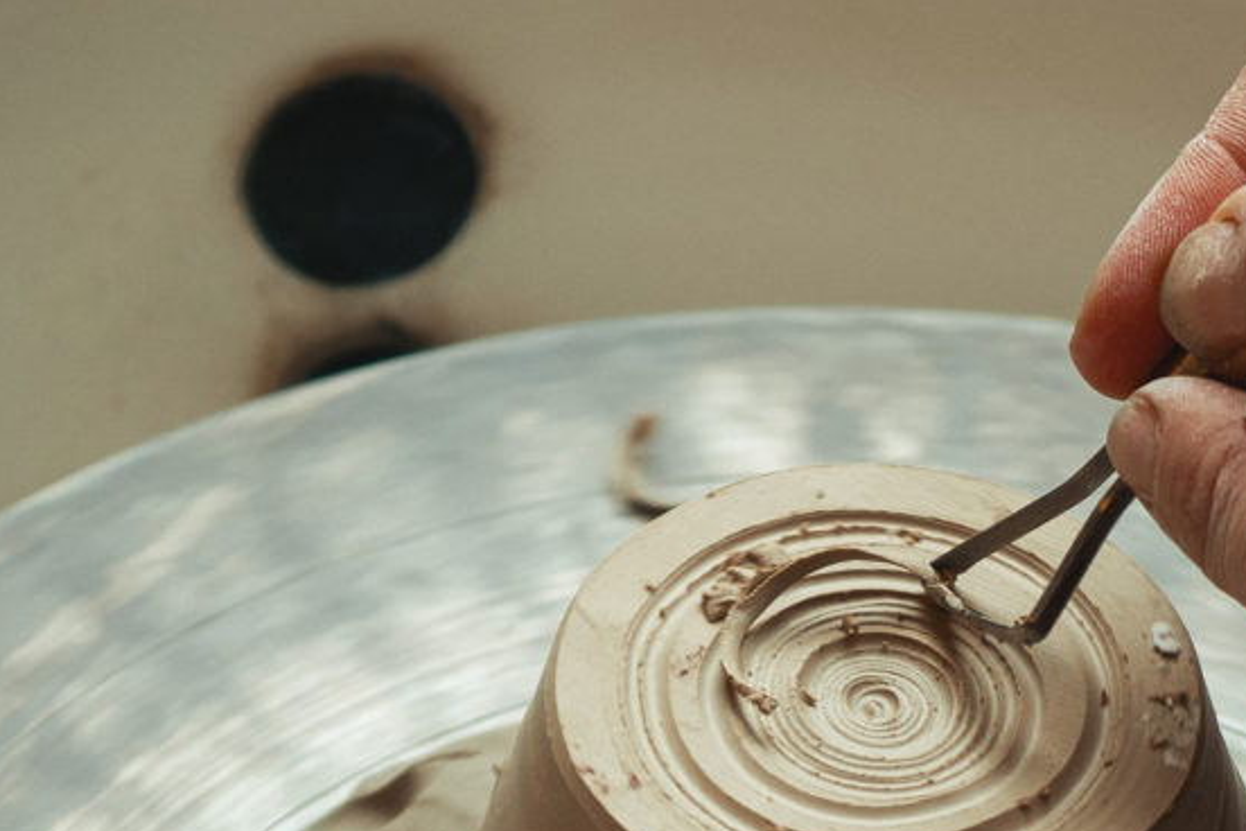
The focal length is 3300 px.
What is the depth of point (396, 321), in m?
0.447
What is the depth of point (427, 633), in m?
0.347
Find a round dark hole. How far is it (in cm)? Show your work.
Location: (360, 179)
Endpoints: (249, 206), (472, 152)
Apparent size = sqrt((472 - 249)^2 + (206 - 152)^2) = 229 px
Physical size ≈ 3.1 cm
Distance = focal length * physical size / apparent size = 3300 * 3.1 / 229 = 44.7 cm
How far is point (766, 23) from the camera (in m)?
0.463
